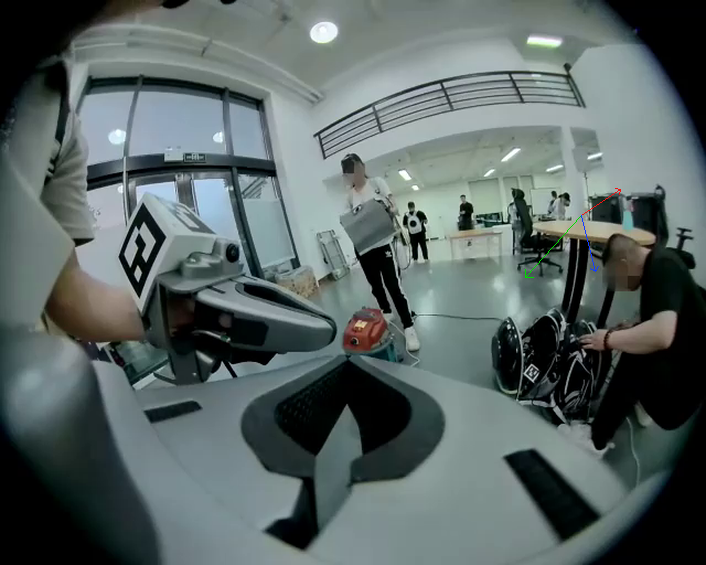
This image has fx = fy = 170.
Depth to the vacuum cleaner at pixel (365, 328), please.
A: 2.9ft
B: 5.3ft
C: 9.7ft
A: 2.9ft

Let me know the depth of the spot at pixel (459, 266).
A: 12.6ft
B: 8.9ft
B: 8.9ft

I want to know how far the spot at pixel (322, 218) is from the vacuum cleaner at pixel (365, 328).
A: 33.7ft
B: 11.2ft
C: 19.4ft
B: 11.2ft

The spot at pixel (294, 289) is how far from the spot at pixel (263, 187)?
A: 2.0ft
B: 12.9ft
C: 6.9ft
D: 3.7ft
C: 6.9ft

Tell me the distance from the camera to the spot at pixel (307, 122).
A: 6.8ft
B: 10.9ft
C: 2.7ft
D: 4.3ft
B: 10.9ft

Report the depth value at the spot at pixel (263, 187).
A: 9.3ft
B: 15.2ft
A: 9.3ft

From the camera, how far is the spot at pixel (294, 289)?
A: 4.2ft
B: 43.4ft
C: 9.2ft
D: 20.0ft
C: 9.2ft

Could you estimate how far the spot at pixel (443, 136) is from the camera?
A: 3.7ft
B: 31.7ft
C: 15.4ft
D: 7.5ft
D: 7.5ft

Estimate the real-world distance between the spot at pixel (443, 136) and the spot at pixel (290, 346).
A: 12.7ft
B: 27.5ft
A: 12.7ft

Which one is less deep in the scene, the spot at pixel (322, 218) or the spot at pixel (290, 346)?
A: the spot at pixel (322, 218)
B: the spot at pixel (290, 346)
B: the spot at pixel (290, 346)

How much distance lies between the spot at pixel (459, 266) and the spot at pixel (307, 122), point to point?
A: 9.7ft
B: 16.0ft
B: 16.0ft

